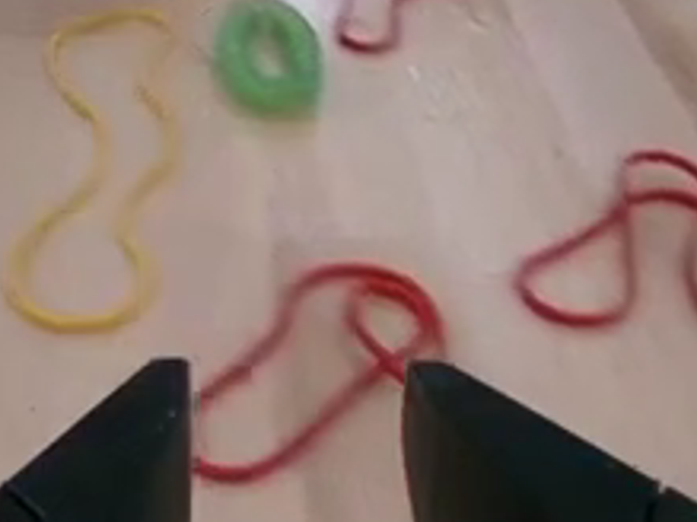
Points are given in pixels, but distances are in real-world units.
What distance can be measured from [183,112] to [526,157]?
103 mm

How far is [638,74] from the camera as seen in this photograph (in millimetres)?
352

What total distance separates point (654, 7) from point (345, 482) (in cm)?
24.3

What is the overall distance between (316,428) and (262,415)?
1.2 centimetres

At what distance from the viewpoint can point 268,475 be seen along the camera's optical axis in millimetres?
218

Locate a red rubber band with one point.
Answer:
(316, 361)

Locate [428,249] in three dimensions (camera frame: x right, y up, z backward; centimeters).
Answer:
(2.0, 0.3, -27.7)

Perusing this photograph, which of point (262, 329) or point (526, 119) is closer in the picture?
point (262, 329)

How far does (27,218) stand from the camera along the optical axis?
0.27m

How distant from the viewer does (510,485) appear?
0.08 metres

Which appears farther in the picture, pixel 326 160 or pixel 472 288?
pixel 326 160

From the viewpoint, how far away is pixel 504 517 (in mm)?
81

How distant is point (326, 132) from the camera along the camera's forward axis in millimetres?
312

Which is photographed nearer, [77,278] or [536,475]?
[536,475]

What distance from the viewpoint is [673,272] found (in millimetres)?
280

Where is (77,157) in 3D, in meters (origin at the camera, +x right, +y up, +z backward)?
(-0.079, 0.030, -0.291)

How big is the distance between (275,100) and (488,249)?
84 mm

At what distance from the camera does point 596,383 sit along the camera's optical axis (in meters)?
0.25
